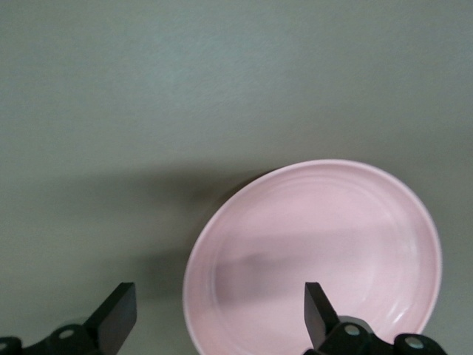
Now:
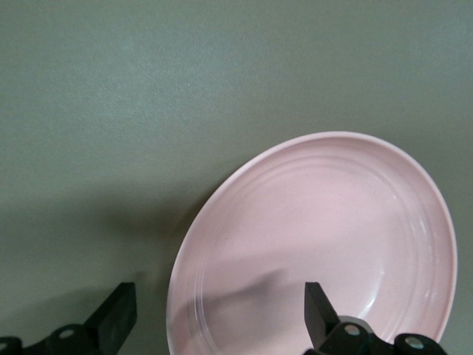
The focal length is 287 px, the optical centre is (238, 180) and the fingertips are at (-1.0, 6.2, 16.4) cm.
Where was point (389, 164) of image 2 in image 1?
[384, 188]
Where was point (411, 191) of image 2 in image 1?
[403, 212]
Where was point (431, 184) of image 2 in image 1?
[421, 209]
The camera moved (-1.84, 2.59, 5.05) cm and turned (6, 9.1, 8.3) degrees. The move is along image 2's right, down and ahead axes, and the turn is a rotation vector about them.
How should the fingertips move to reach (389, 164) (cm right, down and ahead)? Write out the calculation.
Match in image 1: (384, 188)
Lens distortion: small
Without the rotation = (384, 188) rotated by (-6, -9.1, -8.3) degrees = (333, 200)
Shift in x = 333 − 389 = -56 px
Pixels from centre = 333 − 238 = 95 px
Depth = (focal length × move right − pixels from centre × move ahead) / shift = (287 × (-1.84) − 95 × 5.05) / (-56) = (-528.08 − 479.75) / (-56) = -1007.83 / (-56) = 18.0 cm
Right of the camera = (x − centre x) × depth / focal length = (389 − 238) × 18.0 / 287 = 9.5 cm
Down from the camera = (y − centre y) × depth / focal length = (164 − 180) × 18.0 / 287 = -1.0 cm
From the fingertips = (right, down, depth) − fingertips = (9.5, -1.0, 18.0) − (-1.0, 6.2, 16.4) = (10.5, -7.2, 1.6) cm
If I closed now, would that point be between the fingertips? no
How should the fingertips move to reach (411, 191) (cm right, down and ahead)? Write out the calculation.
Match in image 1: (403, 212)
Lens distortion: small
Without the rotation = (403, 212) rotated by (-6, -9.1, -8.3) degrees = (353, 220)
Shift in x = 353 − 411 = -58 px
Pixels from centre = 353 − 238 = 115 px
Depth = (focal length × move right − pixels from centre × move ahead) / shift = (287 × (-1.84) − 115 × 5.05) / (-58) = (-528.08 − 580.75) / (-58) = -1108.83 / (-58) = 19.1 cm
Right of the camera = (x − centre x) × depth / focal length = (411 − 238) × 19.1 / 287 = 11.5 cm
Down from the camera = (y − centre y) × depth / focal length = (191 − 180) × 19.1 / 287 = 0.7 cm
From the fingertips = (right, down, depth) − fingertips = (11.5, 0.7, 19.1) − (-1.0, 6.2, 16.4) = (12.5, -5.5, 2.7) cm
If I closed now, would that point be between the fingertips? no
